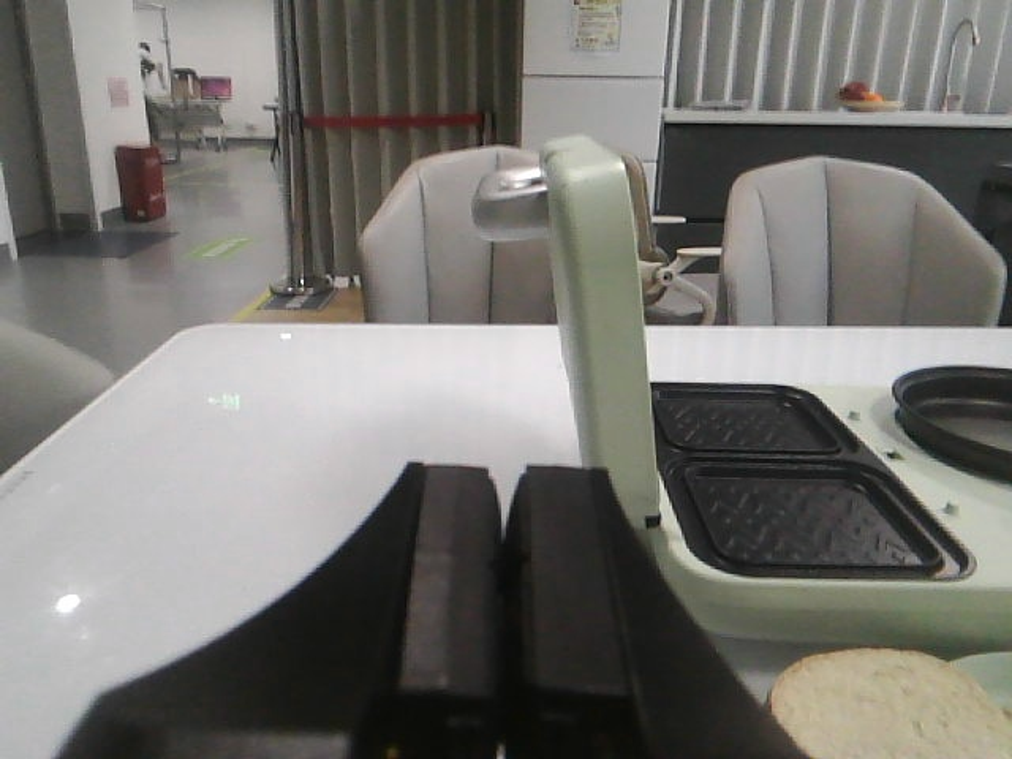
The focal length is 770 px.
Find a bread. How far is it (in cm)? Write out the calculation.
Position in the image: (856, 702)
Edges: (770, 703), (992, 703)
Apparent span = 992 − 770 = 222 px
True span ≈ 8.9 cm
Depth = focal length × true span / apparent span = 770 × 8.9 / 222 = 30.9 cm
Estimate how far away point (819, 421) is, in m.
0.538
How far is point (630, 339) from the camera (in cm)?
32.5
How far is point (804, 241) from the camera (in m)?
1.402
